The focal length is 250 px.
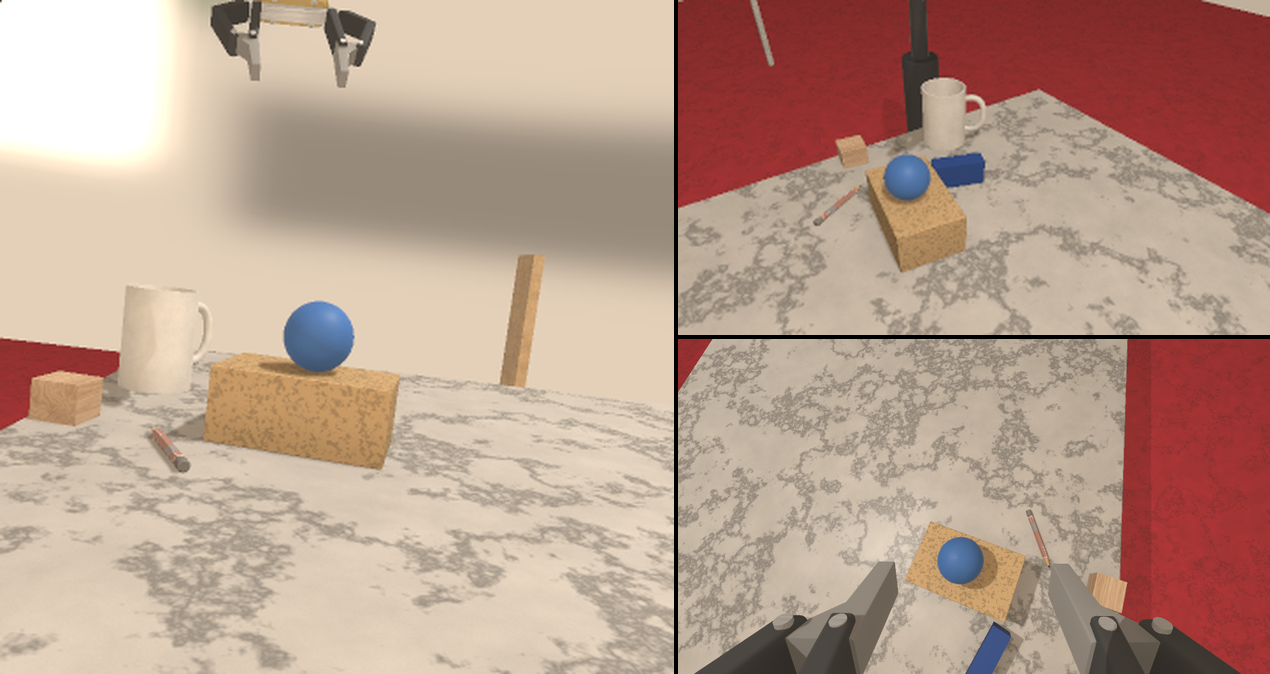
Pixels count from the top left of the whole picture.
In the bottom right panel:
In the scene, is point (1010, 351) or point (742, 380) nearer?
point (1010, 351)

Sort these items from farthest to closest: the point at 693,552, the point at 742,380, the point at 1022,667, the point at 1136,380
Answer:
1. the point at 1136,380
2. the point at 742,380
3. the point at 693,552
4. the point at 1022,667

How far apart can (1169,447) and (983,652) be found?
1.330m

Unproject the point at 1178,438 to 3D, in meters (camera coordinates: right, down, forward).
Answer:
(0.964, -0.318, 1.192)

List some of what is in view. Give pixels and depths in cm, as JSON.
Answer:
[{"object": "ball", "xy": [960, 560], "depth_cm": 28.2}, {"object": "block", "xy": [990, 650], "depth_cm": 32.0}, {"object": "pencil", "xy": [1037, 536], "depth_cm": 39.0}, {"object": "box", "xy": [976, 593], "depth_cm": 32.3}]

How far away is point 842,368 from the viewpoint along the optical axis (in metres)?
0.545

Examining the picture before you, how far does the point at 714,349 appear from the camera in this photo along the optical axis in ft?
1.973

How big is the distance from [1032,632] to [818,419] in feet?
1.814

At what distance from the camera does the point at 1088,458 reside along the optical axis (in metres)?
0.431

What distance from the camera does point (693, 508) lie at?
1.546 ft

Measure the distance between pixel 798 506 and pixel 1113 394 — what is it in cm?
60.7

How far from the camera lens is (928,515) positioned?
1.396 ft

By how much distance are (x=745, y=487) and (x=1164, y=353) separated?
1.863m

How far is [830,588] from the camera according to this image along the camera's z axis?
15.86 inches

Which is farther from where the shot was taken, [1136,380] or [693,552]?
[1136,380]

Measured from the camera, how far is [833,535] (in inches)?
16.93

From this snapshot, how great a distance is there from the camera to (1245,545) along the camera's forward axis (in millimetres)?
1025

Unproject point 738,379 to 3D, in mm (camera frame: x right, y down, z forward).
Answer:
(-526, -284, 564)
